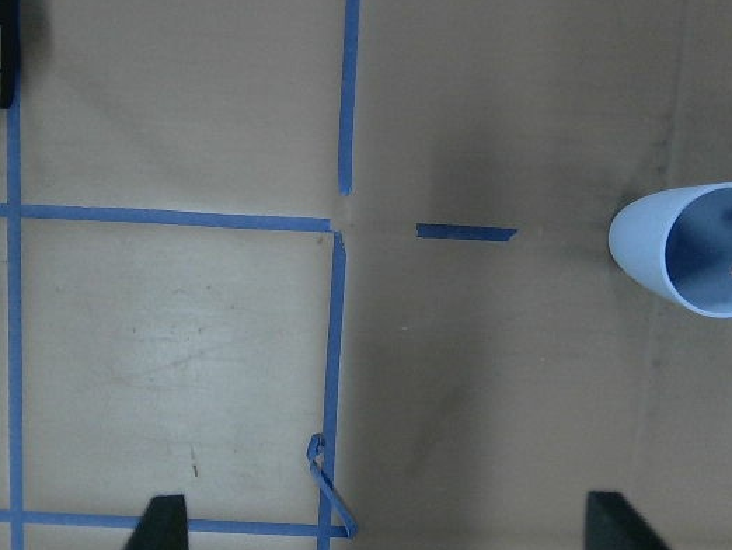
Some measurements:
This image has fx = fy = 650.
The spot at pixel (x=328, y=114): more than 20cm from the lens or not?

yes

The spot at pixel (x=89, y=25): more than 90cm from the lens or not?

no

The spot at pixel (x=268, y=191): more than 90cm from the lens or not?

no

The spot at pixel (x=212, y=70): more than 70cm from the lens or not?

no

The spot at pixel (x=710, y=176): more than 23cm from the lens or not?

yes

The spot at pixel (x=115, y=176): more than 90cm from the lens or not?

no

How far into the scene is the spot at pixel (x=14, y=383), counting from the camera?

48.1cm

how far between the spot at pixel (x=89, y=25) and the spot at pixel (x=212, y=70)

9.1cm

